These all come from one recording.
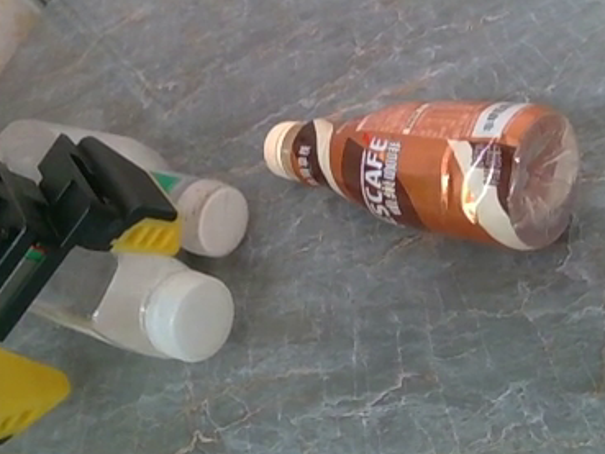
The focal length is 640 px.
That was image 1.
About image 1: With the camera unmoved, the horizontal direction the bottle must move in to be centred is left.
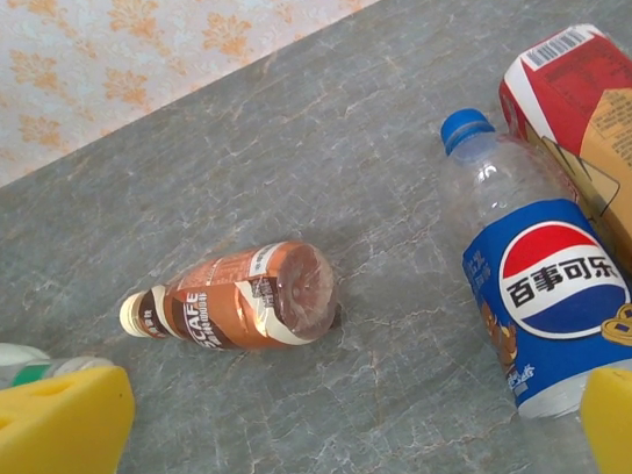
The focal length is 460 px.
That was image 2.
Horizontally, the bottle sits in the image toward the right.
